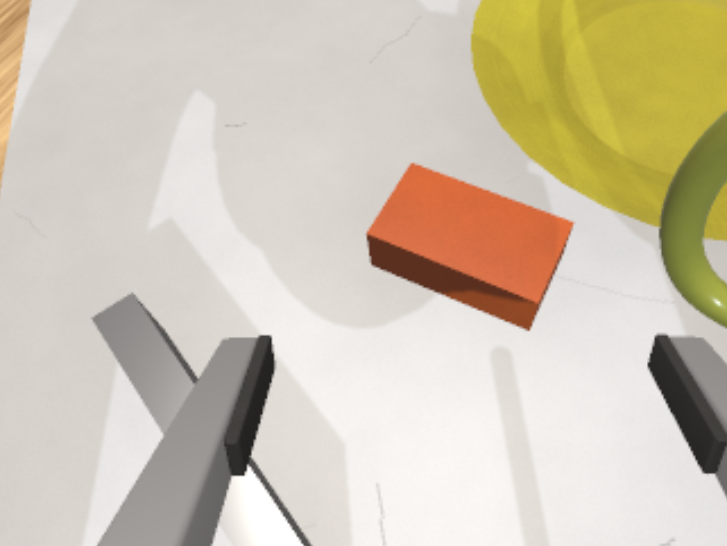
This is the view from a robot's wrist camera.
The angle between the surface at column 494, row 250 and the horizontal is 0 deg.
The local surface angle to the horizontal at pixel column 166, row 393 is 0 deg.
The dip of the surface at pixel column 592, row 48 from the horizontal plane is 0 deg.
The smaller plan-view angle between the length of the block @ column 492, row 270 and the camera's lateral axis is 29 deg.
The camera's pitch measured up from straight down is 31 deg.
